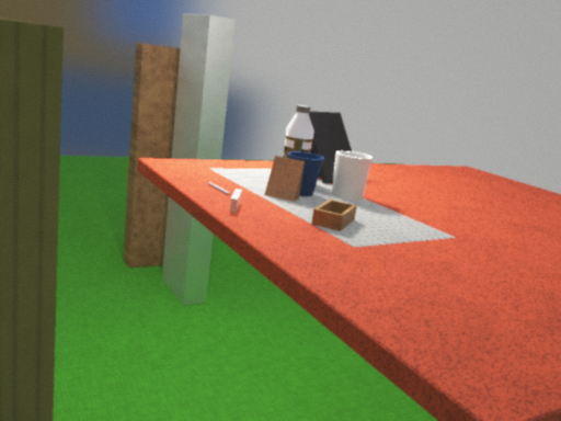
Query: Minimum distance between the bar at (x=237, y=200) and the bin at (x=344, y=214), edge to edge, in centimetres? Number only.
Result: 12.6
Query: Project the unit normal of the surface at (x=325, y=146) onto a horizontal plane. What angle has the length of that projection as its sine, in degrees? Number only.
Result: 56
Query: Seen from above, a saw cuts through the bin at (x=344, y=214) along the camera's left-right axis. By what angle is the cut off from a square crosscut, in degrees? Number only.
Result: 20
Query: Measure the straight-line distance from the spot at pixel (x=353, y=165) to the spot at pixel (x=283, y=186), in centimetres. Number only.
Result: 14.7
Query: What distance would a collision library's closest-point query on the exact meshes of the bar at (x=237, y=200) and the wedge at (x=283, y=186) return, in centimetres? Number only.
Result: 8.4
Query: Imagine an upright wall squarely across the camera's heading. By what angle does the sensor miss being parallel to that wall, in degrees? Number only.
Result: 15
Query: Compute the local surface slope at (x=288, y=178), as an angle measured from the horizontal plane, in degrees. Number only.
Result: 67
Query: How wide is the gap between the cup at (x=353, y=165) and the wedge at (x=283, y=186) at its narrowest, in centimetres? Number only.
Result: 8.8
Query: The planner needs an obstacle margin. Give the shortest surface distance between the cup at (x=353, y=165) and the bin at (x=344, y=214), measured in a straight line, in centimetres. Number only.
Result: 12.7
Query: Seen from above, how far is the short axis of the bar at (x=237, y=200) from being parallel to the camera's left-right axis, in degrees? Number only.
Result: 0
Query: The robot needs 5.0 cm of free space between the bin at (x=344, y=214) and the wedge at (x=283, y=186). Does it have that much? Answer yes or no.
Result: Yes
